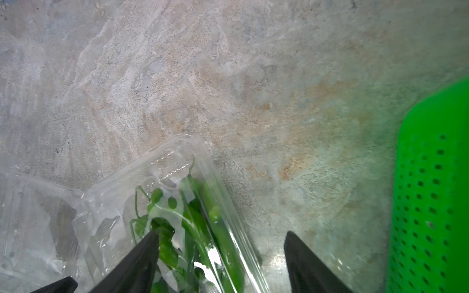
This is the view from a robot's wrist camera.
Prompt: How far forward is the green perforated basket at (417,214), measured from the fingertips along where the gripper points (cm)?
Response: 1.9 centimeters

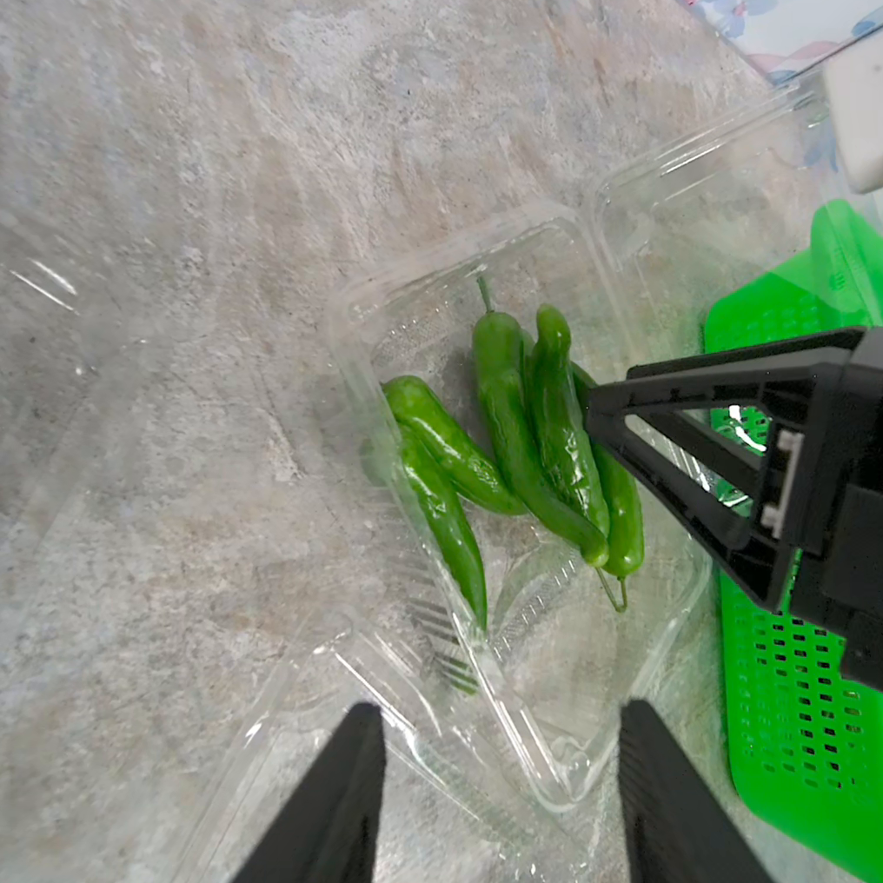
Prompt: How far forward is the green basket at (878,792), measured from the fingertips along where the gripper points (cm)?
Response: 9.5 centimeters

